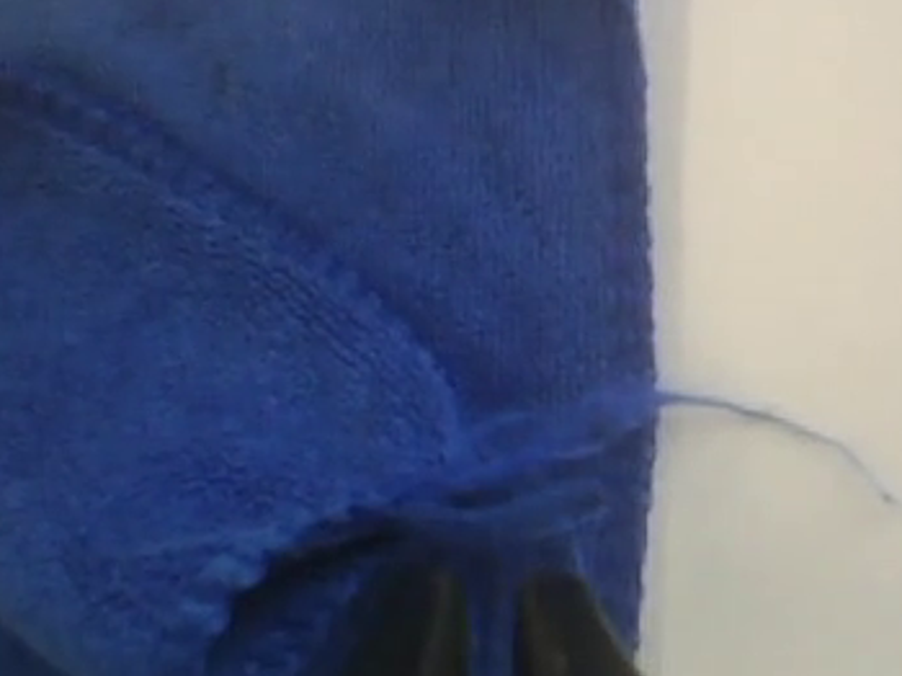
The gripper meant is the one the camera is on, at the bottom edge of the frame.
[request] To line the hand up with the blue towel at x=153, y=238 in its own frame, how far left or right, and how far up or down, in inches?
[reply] It's 1.6 inches to the left and 1.1 inches up in the gripper's frame.
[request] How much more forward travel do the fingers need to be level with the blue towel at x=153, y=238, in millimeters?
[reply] Something like 52 millimeters.
